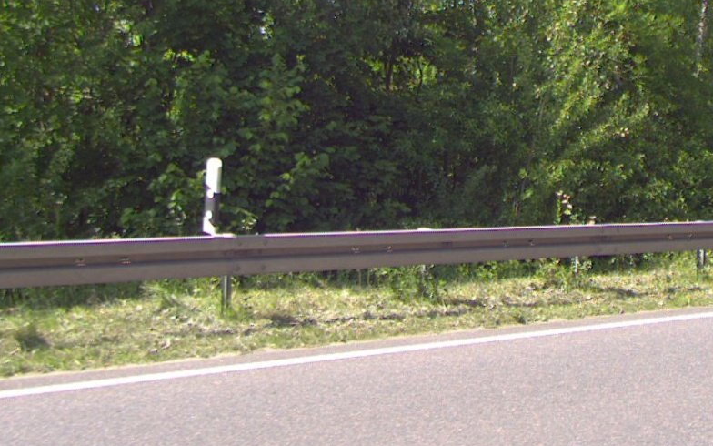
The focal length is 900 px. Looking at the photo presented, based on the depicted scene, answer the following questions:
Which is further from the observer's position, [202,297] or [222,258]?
[202,297]

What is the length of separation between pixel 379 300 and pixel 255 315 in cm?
126

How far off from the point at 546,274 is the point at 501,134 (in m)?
3.38

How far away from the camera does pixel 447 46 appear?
41.9 ft

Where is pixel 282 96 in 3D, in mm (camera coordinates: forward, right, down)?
(10652, -895, -1455)

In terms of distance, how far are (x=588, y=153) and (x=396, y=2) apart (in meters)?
3.62

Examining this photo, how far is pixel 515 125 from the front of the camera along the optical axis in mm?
12327

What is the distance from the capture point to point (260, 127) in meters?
10.1

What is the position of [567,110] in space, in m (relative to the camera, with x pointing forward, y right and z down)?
(11.50, 2.73, -1.40)

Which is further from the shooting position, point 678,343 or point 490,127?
point 490,127

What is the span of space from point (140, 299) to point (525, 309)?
132 inches

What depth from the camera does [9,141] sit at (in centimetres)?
934

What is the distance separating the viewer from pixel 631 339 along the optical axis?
7170 millimetres

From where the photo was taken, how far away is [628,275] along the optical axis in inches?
398

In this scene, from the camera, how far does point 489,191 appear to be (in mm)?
12937

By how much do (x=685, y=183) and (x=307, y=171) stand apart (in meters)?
7.18

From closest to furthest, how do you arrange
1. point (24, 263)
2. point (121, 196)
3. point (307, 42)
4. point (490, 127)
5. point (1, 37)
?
point (24, 263) < point (1, 37) < point (121, 196) < point (307, 42) < point (490, 127)

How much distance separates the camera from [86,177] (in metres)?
10.8

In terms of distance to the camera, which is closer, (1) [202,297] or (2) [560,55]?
(1) [202,297]

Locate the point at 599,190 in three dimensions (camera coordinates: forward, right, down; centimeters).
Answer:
(1318, 358, -47)

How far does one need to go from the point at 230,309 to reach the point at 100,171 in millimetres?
4225

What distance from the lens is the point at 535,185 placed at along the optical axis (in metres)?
11.5

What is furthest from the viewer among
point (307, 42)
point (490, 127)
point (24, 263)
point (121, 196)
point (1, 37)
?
point (490, 127)
